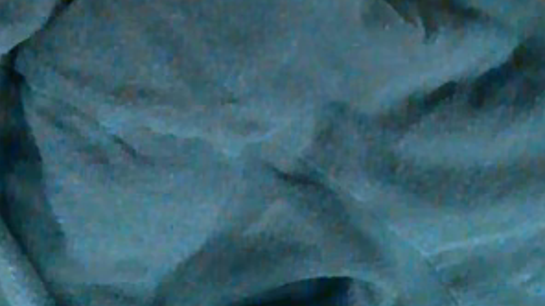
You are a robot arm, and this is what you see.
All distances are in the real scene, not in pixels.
Determine the distance from the spot at pixel [98, 83] to the spot at pixel [113, 281].
About 59 mm, straight-line.
How far back from the lens is the spot at pixel [251, 244]?
The camera is 186 mm from the spot at pixel [251, 244].
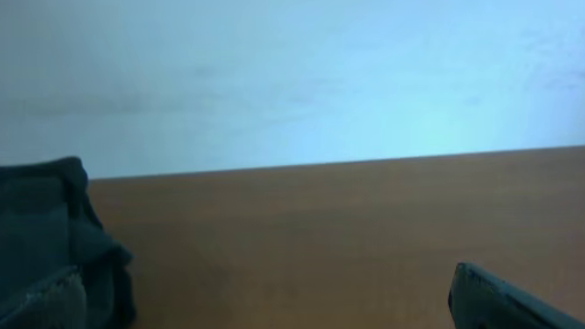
Determine the distance from the spot at pixel [333, 44] to the spot at pixel [86, 106].
About 400 mm, straight-line.
How far back from the lens is the spot at pixel [499, 87]?
The camera is 654 mm from the spot at pixel [499, 87].
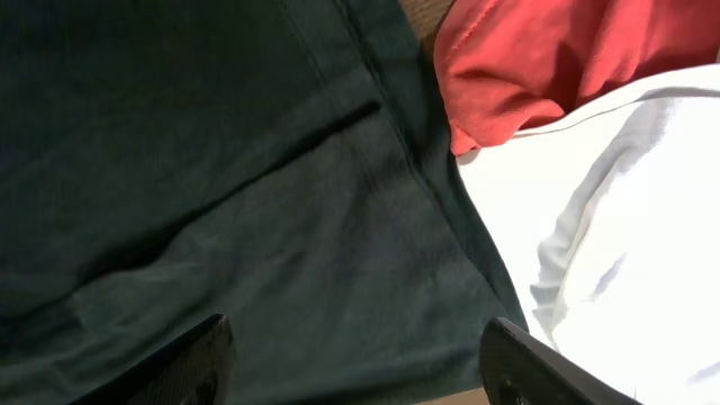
Determine the distance from the spot at pixel [446, 81] to the spot at pixel [582, 165].
About 76 mm, straight-line.
How far back from the lens is the spot at pixel [338, 170]?
The camera is 202 mm from the spot at pixel [338, 170].
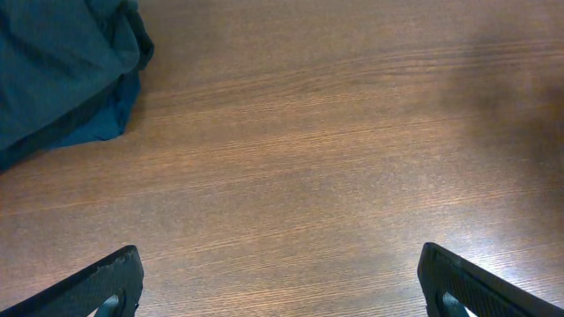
Determine the distance from the spot at pixel [263, 214] to the spot at pixel [515, 218].
About 292 mm, straight-line.
How far back from the lens is the spot at pixel [505, 21]?
The camera is 407 mm from the spot at pixel [505, 21].
